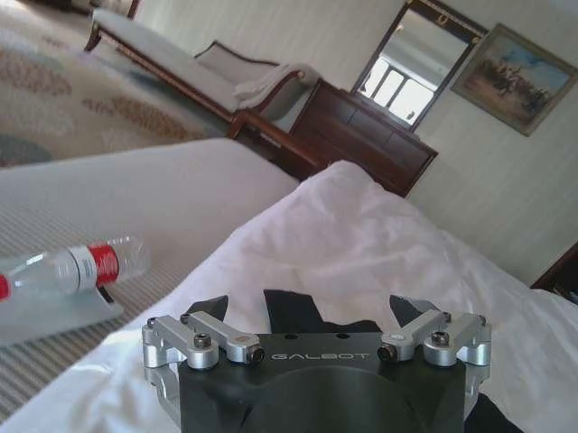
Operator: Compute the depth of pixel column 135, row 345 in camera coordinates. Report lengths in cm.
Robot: approx. 27.6 centimeters
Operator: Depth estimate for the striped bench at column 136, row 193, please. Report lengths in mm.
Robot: approx. 809 millimeters
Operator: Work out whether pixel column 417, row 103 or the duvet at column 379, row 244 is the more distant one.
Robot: pixel column 417, row 103
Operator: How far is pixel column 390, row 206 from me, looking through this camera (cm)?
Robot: approx. 128.9 centimeters
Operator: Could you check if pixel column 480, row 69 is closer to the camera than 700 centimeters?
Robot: yes
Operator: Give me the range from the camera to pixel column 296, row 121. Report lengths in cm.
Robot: approx. 309.1 centimeters
